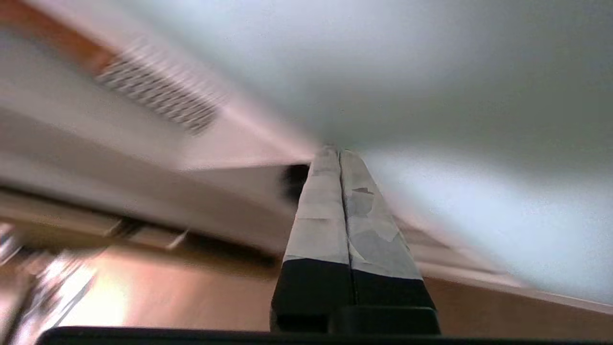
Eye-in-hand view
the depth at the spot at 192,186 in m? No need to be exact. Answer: About 0.80 m from the camera.
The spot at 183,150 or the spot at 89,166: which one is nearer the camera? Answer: The spot at 89,166 is in front.
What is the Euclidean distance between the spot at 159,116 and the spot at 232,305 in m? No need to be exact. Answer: They're about 0.82 m apart.
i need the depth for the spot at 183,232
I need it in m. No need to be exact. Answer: Maybe 0.98 m.
